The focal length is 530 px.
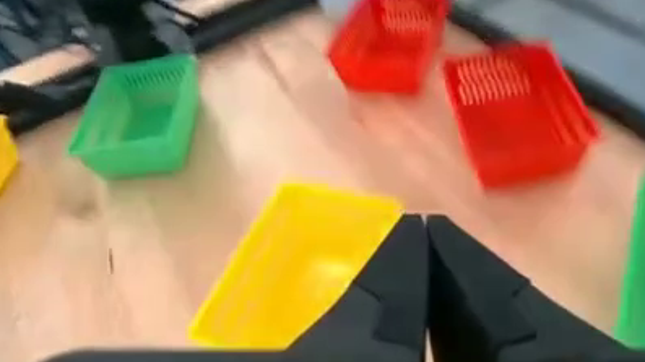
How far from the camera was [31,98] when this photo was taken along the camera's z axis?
0.712 m

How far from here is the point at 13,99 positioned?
27.67 inches

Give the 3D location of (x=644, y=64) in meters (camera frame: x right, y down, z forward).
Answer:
(1.049, -0.380, 1.585)

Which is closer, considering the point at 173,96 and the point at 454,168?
the point at 454,168

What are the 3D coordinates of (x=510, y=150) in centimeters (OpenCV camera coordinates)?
(18.4, -3.0, 49.4)

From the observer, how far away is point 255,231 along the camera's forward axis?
17.31 inches

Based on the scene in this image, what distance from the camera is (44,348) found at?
497 mm

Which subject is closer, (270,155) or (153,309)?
(153,309)

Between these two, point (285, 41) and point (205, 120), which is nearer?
point (205, 120)

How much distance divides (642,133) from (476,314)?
0.497m

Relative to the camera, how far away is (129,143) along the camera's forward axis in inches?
22.78

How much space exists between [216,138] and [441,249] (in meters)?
0.565

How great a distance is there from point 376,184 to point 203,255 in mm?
177

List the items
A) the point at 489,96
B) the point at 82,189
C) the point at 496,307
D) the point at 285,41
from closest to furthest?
the point at 496,307
the point at 489,96
the point at 82,189
the point at 285,41

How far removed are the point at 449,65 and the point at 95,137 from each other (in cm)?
39.5

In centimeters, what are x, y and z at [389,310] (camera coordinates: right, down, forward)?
(0.8, 1.6, 6.5)

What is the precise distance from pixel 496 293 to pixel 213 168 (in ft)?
1.792

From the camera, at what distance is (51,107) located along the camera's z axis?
28.64 inches

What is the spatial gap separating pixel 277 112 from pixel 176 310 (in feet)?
0.843

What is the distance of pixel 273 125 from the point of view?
61.9 centimetres

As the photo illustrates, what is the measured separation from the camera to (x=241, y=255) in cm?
42.6

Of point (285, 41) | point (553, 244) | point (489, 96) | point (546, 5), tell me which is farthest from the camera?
point (546, 5)

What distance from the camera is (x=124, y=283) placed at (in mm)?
520
